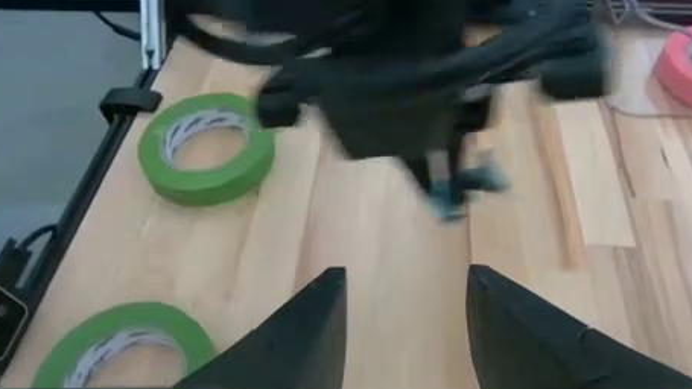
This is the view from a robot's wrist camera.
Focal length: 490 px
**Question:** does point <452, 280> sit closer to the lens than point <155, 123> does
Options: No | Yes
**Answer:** Yes

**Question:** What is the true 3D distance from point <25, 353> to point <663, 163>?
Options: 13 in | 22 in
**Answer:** 22 in

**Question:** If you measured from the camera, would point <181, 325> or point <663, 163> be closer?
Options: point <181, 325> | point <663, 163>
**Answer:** point <181, 325>

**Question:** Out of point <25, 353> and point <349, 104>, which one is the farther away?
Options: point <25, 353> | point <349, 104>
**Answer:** point <25, 353>

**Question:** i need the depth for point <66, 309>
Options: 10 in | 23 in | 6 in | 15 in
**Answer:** 15 in

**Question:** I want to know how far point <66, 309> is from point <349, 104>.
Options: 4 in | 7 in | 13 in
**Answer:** 13 in

